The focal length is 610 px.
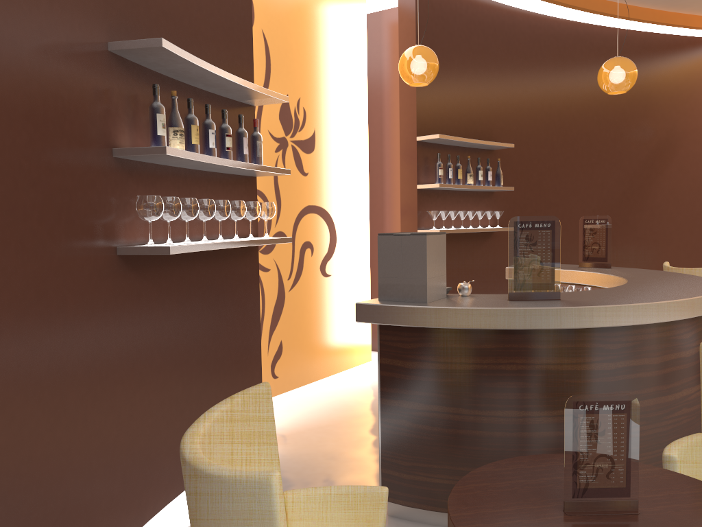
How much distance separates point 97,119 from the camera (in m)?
2.49

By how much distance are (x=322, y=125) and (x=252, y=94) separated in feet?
7.43

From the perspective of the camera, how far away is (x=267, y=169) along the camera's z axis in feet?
11.6

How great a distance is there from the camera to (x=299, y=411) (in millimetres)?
4842

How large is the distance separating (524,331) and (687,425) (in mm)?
1120

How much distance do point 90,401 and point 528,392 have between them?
75.4 inches

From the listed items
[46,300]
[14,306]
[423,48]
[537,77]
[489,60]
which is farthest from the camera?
[537,77]

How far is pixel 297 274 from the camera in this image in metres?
5.48

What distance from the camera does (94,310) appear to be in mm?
2471

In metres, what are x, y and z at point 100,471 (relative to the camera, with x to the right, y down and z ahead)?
(-1.03, 0.86, 2.50)

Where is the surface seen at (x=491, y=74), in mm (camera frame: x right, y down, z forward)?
(1496, -2006, 6458)

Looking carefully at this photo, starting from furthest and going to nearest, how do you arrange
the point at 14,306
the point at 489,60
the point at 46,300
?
1. the point at 489,60
2. the point at 46,300
3. the point at 14,306

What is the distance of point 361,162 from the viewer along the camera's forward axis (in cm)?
628

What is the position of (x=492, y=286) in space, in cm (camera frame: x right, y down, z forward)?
(154, 25, 662)

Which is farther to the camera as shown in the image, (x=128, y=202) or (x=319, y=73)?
(x=319, y=73)

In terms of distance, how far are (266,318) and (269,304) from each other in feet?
0.41

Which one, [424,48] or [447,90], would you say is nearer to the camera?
[424,48]

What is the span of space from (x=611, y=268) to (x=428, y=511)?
2683 millimetres

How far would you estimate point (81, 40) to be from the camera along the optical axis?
2389 millimetres

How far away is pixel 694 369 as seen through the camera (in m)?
3.16

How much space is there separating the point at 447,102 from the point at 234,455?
4.95 m

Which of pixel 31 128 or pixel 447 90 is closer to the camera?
pixel 31 128

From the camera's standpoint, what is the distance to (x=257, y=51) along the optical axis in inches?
196
